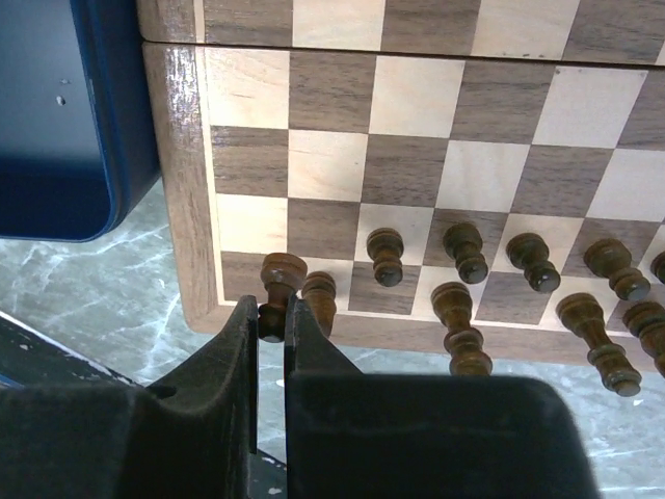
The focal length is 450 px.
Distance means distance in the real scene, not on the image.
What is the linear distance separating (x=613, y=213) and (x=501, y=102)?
0.229 feet

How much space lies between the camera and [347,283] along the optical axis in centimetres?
21.5

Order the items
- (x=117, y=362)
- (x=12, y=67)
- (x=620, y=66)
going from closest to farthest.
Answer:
(x=620, y=66) → (x=12, y=67) → (x=117, y=362)

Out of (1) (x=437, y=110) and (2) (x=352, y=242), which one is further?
(2) (x=352, y=242)

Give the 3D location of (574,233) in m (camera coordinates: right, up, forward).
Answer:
(0.101, 0.007, 0.197)

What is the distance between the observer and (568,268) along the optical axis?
0.207 metres

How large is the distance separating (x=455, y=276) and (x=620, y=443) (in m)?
0.207

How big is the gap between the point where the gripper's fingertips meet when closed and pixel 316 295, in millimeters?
55

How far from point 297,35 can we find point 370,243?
8.6 centimetres

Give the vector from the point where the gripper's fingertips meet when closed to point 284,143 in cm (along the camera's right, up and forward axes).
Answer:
(-0.2, 5.9, 2.8)

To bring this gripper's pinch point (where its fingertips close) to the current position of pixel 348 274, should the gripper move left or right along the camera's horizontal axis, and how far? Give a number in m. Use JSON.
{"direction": "right", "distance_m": 0.024}

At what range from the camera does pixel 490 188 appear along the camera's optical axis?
0.186 m

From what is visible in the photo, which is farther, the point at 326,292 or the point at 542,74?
the point at 326,292

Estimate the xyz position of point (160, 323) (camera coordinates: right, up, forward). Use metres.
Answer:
(-0.105, -0.045, 0.267)

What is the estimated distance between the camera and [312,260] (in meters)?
0.208

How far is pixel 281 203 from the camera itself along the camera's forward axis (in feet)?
0.627

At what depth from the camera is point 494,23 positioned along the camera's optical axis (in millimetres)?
152

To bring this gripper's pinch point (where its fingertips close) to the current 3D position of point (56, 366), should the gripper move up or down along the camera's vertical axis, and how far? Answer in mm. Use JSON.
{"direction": "down", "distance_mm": 62}

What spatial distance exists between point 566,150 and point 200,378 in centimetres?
16.1

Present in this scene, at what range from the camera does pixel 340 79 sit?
6.41 inches

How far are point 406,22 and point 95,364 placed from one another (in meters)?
0.275

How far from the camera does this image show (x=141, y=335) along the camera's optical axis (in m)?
0.273

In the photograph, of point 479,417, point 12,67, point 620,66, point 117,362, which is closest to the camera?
point 479,417

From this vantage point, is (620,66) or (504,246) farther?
(504,246)

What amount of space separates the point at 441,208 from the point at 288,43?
0.089 meters

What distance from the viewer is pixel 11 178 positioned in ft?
0.683

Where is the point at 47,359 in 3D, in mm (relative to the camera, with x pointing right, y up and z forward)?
(-192, -74, 287)
